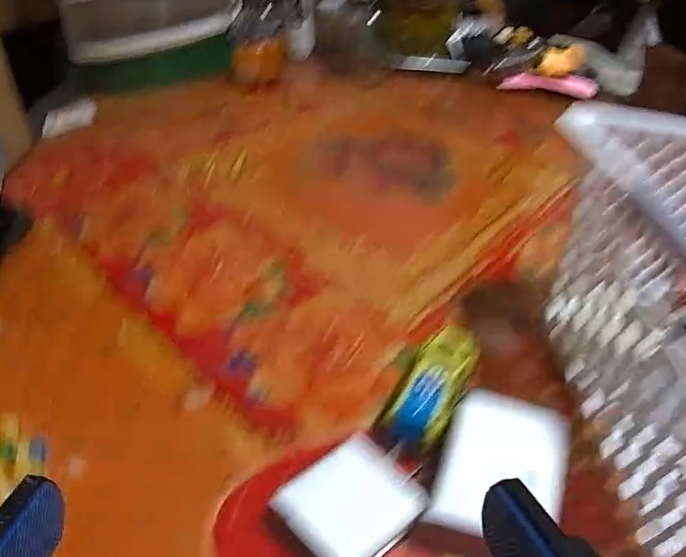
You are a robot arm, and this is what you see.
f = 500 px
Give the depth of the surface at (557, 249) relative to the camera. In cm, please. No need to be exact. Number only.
34
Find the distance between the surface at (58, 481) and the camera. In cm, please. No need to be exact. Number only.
19
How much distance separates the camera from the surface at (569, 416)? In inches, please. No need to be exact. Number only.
9
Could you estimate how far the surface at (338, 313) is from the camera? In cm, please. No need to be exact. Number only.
29
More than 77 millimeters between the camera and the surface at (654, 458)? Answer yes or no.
yes
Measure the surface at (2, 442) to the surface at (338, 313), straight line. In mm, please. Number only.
203
